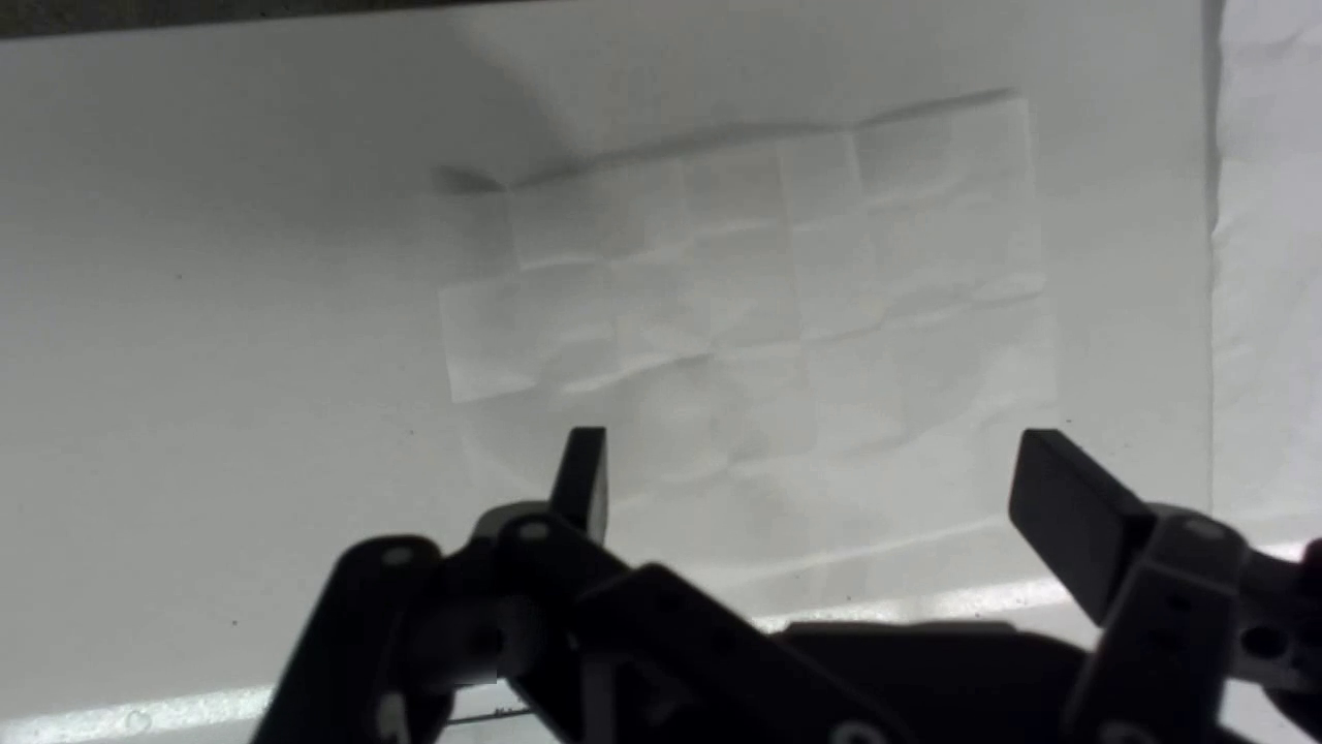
Question: Any idea how wide the thin white paper towel @ (759, 301) is? Roughly is fine. Tell me briefly.
Answer: It measures about 18 cm.

